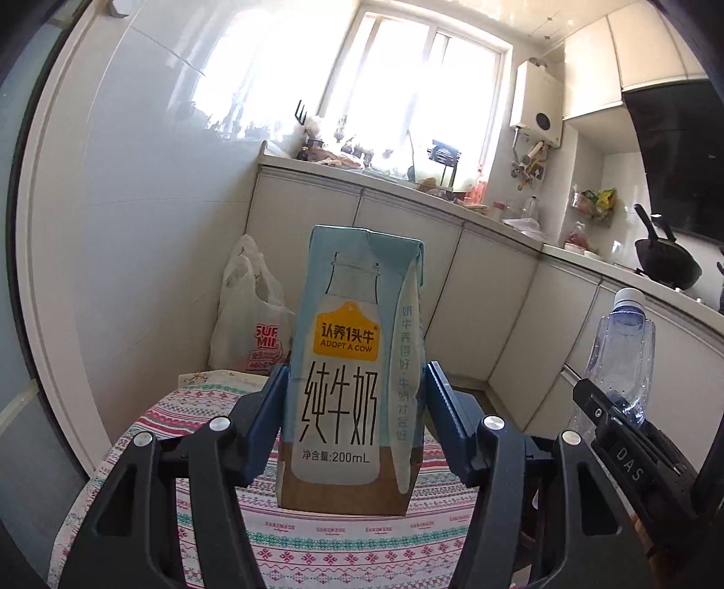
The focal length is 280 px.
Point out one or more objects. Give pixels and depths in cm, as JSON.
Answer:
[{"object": "milk carton", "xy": [355, 363], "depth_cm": 10.3}]

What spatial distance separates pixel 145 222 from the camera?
0.415 meters

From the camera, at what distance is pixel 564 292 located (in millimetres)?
822

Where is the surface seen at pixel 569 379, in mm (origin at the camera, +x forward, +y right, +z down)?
(693, 701, 262)

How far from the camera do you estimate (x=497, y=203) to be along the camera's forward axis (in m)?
1.414

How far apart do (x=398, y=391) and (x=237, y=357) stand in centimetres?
87.6

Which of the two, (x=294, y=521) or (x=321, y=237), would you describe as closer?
(x=321, y=237)

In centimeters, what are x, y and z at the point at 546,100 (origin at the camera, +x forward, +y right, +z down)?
(107.4, 116.6, -122.0)

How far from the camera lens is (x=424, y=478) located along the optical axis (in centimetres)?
41.7

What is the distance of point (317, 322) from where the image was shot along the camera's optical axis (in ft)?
0.344

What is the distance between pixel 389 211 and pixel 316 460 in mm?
958

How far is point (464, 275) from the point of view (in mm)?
1035

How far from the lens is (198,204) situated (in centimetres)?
60.2

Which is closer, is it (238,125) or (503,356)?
(238,125)

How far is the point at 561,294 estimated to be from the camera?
838 mm

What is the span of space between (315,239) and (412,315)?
0.051m

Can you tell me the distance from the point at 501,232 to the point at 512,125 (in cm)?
90.2

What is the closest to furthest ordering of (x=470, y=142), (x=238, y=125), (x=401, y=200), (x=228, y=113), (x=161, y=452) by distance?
(x=161, y=452)
(x=228, y=113)
(x=238, y=125)
(x=401, y=200)
(x=470, y=142)
